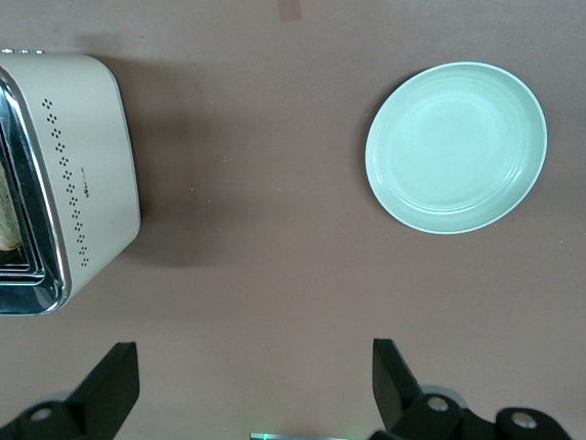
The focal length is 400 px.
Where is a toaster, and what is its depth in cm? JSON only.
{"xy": [48, 108], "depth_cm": 35.1}
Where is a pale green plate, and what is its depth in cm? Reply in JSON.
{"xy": [456, 144], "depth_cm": 46.1}
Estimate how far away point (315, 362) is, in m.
0.596
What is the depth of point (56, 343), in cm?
63.7
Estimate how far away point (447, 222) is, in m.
0.483
